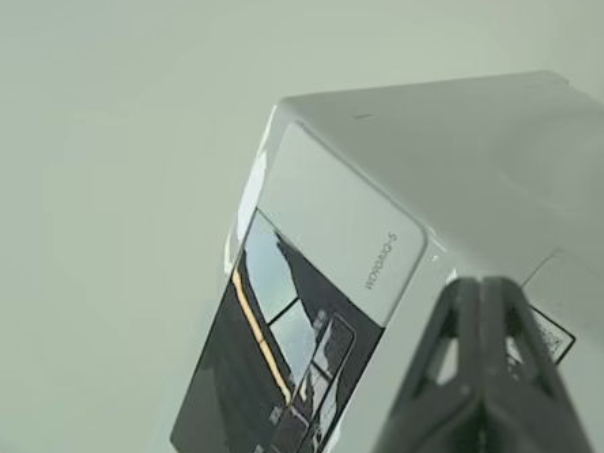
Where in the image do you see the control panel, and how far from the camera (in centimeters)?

(272, 376), 34 cm

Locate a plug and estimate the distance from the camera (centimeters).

Not in the image.

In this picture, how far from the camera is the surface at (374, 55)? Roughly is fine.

Approximately 91 cm.

